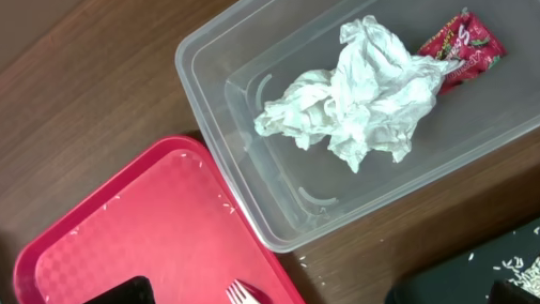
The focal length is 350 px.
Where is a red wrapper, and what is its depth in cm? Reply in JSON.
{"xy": [464, 41], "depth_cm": 30.6}
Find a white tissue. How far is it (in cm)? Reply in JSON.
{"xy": [359, 103], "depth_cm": 30.4}
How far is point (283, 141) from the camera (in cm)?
35.3
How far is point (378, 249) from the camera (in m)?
0.338
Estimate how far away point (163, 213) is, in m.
0.382
